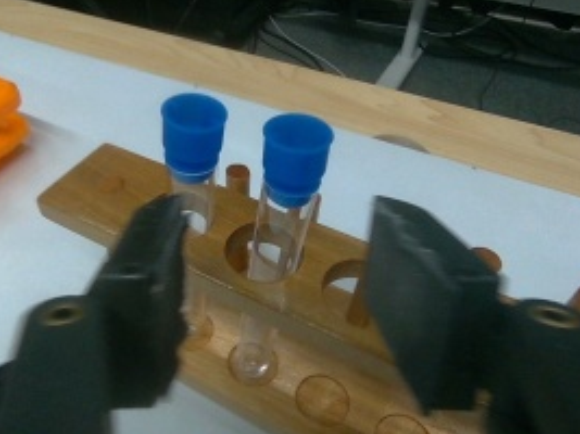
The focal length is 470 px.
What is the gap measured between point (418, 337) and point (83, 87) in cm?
33.7

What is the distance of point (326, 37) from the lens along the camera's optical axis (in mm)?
1793

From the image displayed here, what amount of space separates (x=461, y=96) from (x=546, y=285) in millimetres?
1413

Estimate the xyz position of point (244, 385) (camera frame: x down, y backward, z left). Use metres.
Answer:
(0.064, -0.181, 0.018)

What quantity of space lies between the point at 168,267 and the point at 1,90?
9.56 inches

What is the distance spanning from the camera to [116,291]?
69mm

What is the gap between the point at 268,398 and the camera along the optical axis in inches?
7.03

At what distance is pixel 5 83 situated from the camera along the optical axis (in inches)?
10.04

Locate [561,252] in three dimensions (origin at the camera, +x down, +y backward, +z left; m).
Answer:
(0.018, -0.260, -0.137)

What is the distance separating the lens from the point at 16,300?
21.2 centimetres

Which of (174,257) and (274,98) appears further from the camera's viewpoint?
(274,98)

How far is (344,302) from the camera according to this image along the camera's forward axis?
12.7 cm

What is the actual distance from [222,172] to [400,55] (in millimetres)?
1490

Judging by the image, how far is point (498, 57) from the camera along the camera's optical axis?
1.720 metres

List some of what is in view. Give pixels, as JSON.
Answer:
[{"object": "wooden rack", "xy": [129, 205]}]

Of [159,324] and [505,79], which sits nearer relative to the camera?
[159,324]

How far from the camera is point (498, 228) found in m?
0.270

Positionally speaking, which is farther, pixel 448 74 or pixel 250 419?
pixel 448 74
